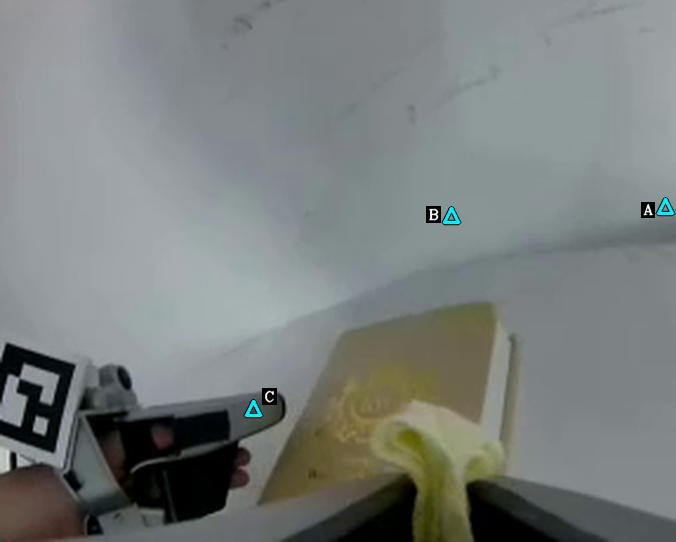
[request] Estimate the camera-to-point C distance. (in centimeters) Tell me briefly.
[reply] The z-distance from the camera to point C is 24.0 cm.
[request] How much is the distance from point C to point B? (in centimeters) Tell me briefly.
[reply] Going straight from point C to point B covers 25.5 cm.
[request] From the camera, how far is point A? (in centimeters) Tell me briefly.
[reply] From the lens, point A is about 24.9 cm away.
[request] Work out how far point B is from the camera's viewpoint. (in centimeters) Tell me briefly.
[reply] Point B sits 35.0 cm from the camera.
